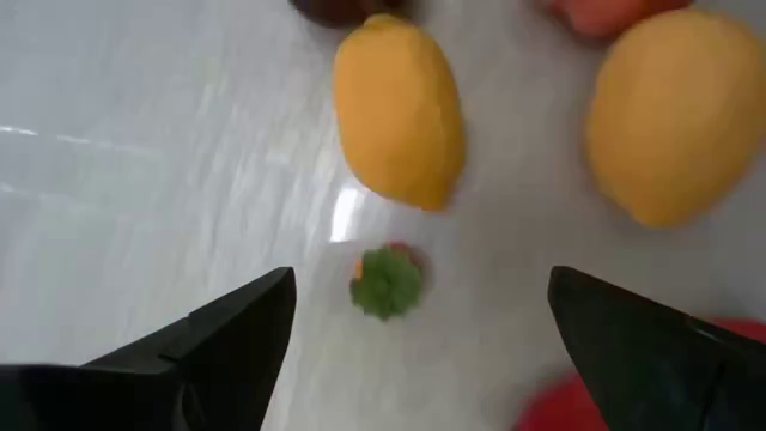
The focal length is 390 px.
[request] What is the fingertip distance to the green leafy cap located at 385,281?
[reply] About 0.068 metres.
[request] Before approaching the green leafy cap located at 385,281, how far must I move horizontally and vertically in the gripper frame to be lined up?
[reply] 0.011 metres to the left and 0.032 metres down.
